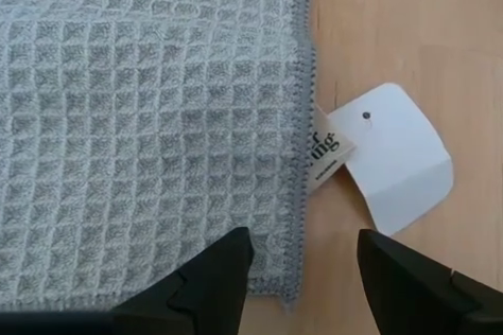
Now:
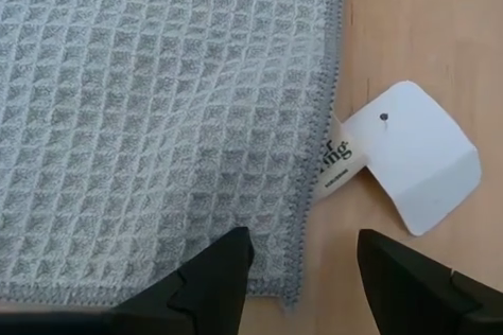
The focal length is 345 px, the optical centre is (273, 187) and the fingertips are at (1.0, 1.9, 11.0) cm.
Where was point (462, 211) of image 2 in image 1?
[434, 214]
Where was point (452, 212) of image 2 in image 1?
[421, 215]
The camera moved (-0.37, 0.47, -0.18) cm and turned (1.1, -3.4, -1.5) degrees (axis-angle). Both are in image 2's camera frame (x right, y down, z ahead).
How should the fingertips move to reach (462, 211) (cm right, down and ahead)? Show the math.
Same point in image 1: (434, 214)
Lens distortion: small
Corrected for the turn = (434, 214) rotated by (-1.1, 3.4, 1.5) degrees = (459, 226)
Disparity in y = 226 - 211 = 15 px
Pixels from centre = 226 - 187 = 39 px
Depth = (focal length * move down - pixels from centre * move ahead) / disparity = (345 * 0.47 - 39 * (-0.18)) / 15 = (162.15 - (-7.02)) / 15 = 169.17 / 15 = 11.3 cm
Right of the camera = (x - centre x) * depth / focal length = (462 - 273) * 11.3 / 345 = 6.2 cm
Down from the camera = (y - centre y) * depth / focal length = (211 - 187) * 11.3 / 345 = 0.8 cm
Offset = (right, down, depth) - fingertips = (6.2, 0.8, 11.3) - (1.0, 1.9, 11.0) = (5.2, -1.1, 0.3) cm
Between the fingers? no
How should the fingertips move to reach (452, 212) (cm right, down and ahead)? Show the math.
Same point in image 1: (421, 215)
Lens distortion: small
Corrected for the turn = (421, 215) rotated by (-1.1, 3.4, 1.5) degrees = (445, 227)
Disparity in y = 227 - 212 = 15 px
Pixels from centre = 227 - 187 = 40 px
Depth = (focal length * move down - pixels from centre * move ahead) / disparity = (345 * 0.47 - 40 * (-0.18)) / 15 = (162.15 - (-7.2)) / 15 = 169.35 / 15 = 11.3 cm
Right of the camera = (x - centre x) * depth / focal length = (452 - 273) * 11.3 / 345 = 5.9 cm
Down from the camera = (y - centre y) * depth / focal length = (212 - 187) * 11.3 / 345 = 0.8 cm
Offset = (right, down, depth) - fingertips = (5.9, 0.8, 11.3) - (1.0, 1.9, 11.0) = (4.9, -1.1, 0.3) cm
Between the fingers? maybe
